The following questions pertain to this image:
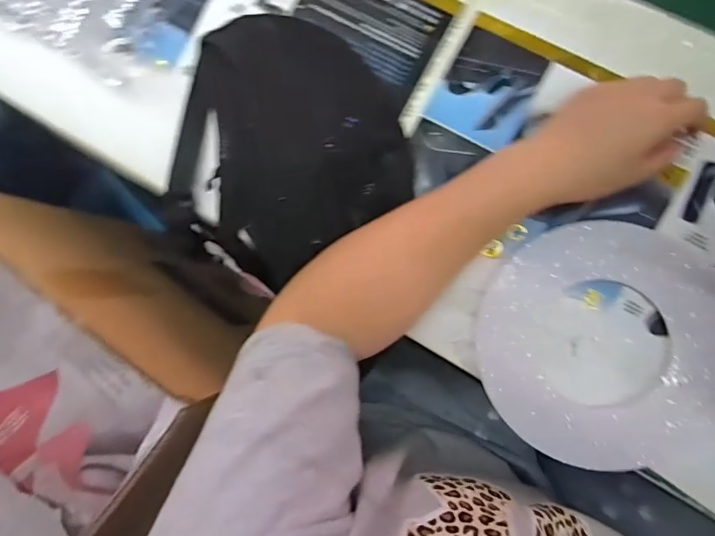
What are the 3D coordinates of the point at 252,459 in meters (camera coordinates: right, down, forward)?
(-0.055, 0.101, 0.245)

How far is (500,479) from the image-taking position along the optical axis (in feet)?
1.344

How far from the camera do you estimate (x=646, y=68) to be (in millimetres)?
412

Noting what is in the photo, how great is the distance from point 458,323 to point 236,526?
23.8 centimetres

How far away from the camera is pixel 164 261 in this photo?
0.546m

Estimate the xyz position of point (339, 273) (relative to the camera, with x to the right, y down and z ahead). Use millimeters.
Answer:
(-14, 4, 369)

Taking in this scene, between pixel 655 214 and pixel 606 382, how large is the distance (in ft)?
0.468

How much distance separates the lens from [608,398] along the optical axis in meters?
0.363

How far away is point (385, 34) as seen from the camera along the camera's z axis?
41.7 cm

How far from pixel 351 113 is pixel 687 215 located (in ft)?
0.941

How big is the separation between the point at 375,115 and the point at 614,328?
269 mm

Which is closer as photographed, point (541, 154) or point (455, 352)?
point (541, 154)

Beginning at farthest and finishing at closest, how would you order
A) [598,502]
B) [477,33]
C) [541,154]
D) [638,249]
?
[598,502], [477,33], [638,249], [541,154]

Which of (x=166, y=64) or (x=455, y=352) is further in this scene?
(x=166, y=64)

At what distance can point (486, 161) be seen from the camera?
341 mm

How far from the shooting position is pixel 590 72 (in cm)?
37.5

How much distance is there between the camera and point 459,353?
15.41 inches

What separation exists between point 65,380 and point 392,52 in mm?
411

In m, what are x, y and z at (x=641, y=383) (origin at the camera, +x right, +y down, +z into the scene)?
(0.229, 0.093, 0.360)

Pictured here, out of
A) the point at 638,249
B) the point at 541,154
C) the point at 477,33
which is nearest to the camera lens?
the point at 541,154

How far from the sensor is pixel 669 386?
35.6 cm

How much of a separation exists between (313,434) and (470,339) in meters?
0.172
